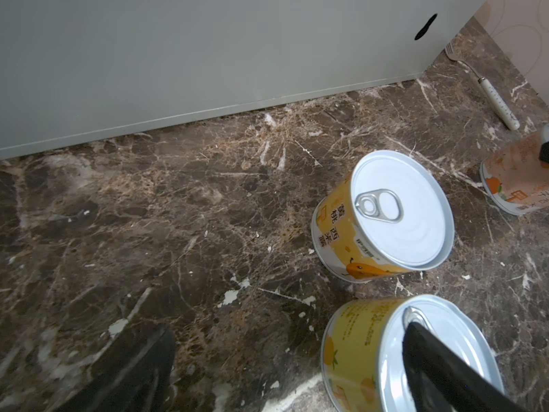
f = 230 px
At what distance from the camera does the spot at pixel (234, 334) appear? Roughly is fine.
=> 148 millimetres
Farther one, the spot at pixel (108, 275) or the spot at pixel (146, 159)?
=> The spot at pixel (146, 159)
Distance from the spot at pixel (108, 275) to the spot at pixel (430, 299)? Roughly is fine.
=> 186 millimetres
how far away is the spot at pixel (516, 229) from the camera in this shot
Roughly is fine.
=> 248 millimetres
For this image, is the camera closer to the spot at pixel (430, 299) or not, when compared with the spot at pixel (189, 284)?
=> Yes
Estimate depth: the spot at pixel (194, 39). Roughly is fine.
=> 137 millimetres
